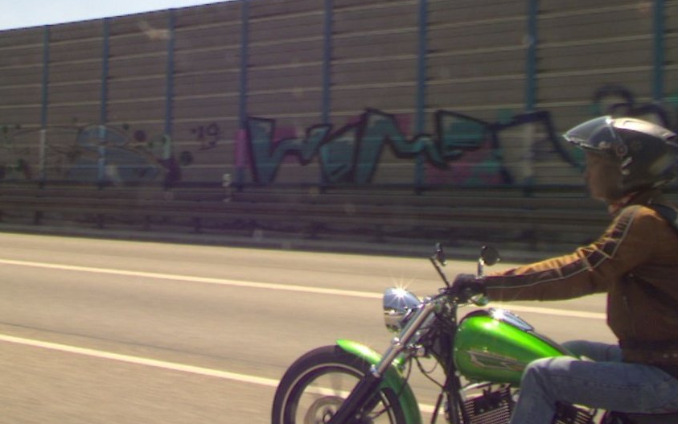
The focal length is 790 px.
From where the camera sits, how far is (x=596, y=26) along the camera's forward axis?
14046 mm

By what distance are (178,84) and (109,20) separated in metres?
2.68

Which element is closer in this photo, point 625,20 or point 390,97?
point 625,20

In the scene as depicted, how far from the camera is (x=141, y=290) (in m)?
9.23

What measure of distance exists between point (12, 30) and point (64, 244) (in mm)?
8623

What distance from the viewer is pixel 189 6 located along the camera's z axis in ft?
57.6

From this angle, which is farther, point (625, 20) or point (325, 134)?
point (325, 134)

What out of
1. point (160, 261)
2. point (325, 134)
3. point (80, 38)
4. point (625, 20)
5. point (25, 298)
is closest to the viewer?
point (25, 298)

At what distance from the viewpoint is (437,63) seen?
15.2 meters

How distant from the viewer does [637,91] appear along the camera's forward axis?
13.8 metres

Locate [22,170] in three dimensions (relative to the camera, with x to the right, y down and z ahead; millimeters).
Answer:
(-8298, -1017, 19865)

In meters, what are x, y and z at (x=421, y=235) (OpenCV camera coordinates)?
(1.48, 0.41, 15.10)

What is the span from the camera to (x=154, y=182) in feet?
58.7

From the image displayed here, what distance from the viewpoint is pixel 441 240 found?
14.7 metres

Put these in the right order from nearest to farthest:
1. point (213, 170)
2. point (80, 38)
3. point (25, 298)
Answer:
point (25, 298), point (213, 170), point (80, 38)

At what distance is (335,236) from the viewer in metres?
15.4

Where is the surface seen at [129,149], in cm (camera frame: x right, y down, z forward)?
(-501, -144, 1840)

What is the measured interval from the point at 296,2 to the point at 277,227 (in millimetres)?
4565

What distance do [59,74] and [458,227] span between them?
37.1 feet

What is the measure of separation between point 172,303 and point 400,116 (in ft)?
26.7

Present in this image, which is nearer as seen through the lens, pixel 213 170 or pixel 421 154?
pixel 421 154

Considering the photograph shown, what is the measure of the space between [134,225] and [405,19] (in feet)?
24.2

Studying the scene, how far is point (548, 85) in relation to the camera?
14397mm
